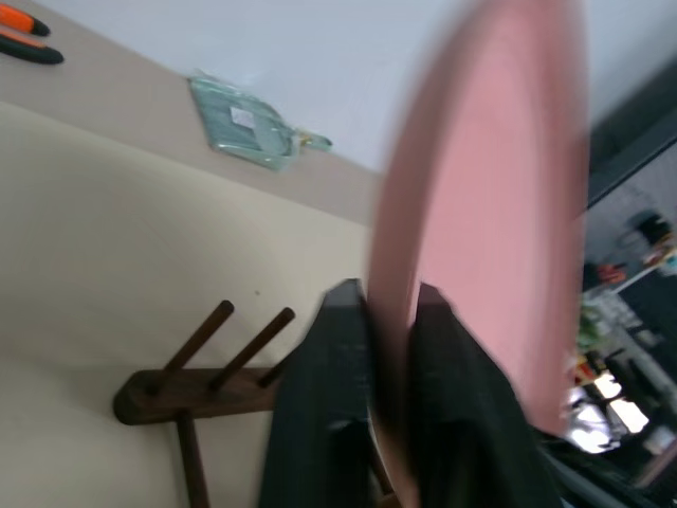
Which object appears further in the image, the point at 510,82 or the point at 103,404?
the point at 103,404

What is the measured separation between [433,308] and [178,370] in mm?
188

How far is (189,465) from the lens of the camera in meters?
0.218

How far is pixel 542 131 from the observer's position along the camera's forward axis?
19.6 cm

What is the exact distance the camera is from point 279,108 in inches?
25.29

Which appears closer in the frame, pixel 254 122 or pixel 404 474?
pixel 404 474

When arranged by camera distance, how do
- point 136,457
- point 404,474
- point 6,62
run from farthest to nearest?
point 6,62
point 136,457
point 404,474

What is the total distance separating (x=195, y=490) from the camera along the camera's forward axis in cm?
21.1

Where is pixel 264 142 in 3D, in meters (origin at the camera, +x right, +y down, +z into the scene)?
(-0.096, -0.148, 0.540)

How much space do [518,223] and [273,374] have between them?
0.177 meters

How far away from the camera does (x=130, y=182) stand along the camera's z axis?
0.335 metres

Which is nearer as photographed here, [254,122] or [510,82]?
[510,82]

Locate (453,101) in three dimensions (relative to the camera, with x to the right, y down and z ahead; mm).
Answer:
(23, -31, 83)

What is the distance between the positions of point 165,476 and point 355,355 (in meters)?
0.200

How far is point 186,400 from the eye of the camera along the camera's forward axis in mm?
234

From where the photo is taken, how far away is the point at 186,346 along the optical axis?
21.4cm

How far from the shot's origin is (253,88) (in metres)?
0.598

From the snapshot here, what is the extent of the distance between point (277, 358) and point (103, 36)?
0.420 meters

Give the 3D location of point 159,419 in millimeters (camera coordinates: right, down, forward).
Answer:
(-98, 89, 226)

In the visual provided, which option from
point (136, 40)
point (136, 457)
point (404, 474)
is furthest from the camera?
point (136, 40)

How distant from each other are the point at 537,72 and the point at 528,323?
4.88 inches

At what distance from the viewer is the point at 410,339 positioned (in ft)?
0.239
